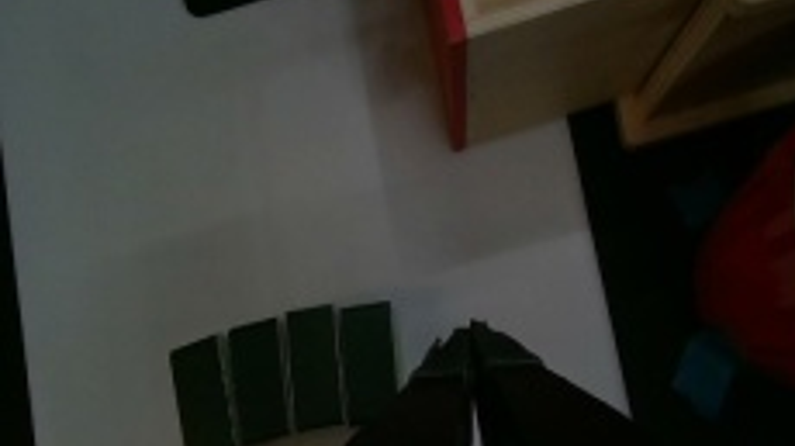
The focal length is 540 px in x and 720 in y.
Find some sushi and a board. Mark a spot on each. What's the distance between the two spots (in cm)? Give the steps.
Sushi: at (285, 388), depth ~ 22.2 cm
Board: at (209, 157), depth ~ 26.7 cm
Difference in the image plane ~ 9.5 cm
Depth difference = 26.7 - 22.2 = 4.5 cm
Distance = sqrt(difference in the image plane**2 + depth difference**2) = sqrt(9.5**2 + 4.5**2) = 10.5 cm
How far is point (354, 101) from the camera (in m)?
0.272
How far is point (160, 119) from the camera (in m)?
0.268
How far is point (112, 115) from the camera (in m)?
0.267
